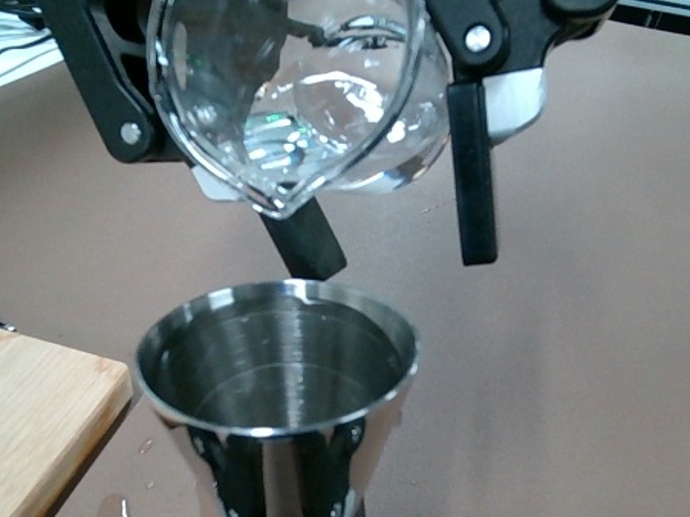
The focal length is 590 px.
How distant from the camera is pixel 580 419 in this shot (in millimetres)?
278

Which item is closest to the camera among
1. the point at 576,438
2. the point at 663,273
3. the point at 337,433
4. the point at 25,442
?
the point at 337,433

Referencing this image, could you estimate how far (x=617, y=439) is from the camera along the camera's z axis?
270 millimetres

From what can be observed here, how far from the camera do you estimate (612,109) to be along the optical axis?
0.659 meters

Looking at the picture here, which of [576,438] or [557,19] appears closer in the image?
[557,19]

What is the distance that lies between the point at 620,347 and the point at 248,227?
0.762 feet

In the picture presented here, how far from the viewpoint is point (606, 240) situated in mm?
422

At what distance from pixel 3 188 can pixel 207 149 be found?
1.023ft

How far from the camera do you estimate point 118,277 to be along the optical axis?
325 millimetres

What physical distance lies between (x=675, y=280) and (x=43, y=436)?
376mm

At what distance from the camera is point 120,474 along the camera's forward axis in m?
0.225

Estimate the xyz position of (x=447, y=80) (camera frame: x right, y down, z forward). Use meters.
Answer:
(0.025, -0.043, 0.147)

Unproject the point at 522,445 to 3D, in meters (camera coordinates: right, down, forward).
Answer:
(0.080, 0.084, 0.261)

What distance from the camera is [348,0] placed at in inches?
5.29

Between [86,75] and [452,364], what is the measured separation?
0.216 meters

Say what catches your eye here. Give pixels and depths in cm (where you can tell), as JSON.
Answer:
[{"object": "steel measuring cup", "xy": [276, 363], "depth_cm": 12.0}, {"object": "clear glass beaker", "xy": [289, 80]}]

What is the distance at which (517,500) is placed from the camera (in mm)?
237

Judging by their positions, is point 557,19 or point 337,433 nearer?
point 337,433
